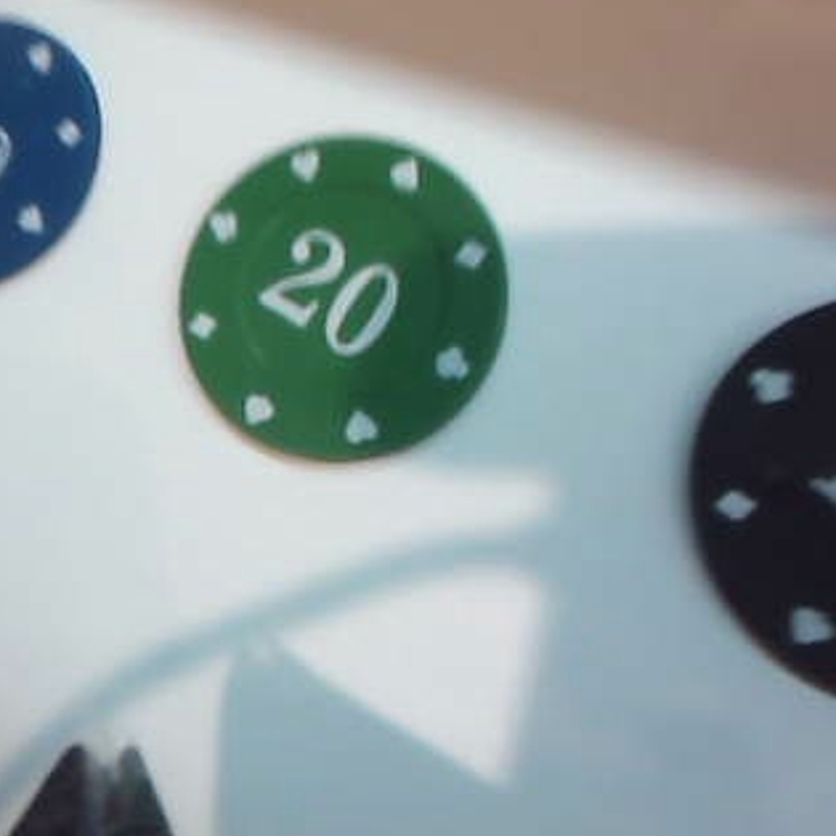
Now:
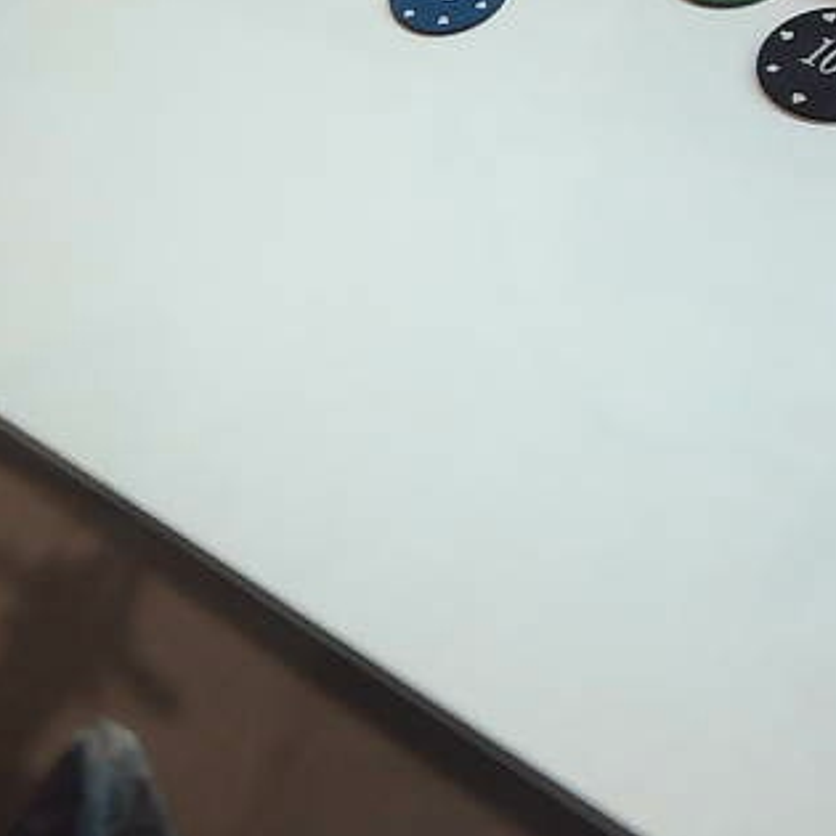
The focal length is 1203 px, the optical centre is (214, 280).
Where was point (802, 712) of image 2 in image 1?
out of view
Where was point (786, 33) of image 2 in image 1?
[772, 376]
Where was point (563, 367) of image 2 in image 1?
out of view
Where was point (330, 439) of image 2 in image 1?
out of view
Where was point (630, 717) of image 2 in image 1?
out of view
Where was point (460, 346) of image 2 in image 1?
out of view
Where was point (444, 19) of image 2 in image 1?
out of view
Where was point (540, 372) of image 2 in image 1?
out of view
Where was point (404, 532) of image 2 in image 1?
out of view
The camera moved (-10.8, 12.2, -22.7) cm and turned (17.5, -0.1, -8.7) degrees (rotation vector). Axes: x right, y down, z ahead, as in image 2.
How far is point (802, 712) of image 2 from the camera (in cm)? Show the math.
In image 1: out of view, so can't triangulate
Depth ~ 25.0 cm
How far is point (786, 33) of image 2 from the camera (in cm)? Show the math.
In image 1: (772, 376)
Lens distortion: small
With the camera's turn undone = (772, 376) rotated by (-17.5, 0.1, 8.7) degrees = (771, 861)
Shift in y = 861 - 33 = 828 px
Pixels from centre = 861 - 280 = 581 px
Depth = (focal length * move down - pixels from centre * move ahead) / shift = (1203 * 12.2 - 581 * (-22.7)) / 828 = (14676.6 - (-13188.7)) / 828 = 27865.3 / 828 = 33.7 cm
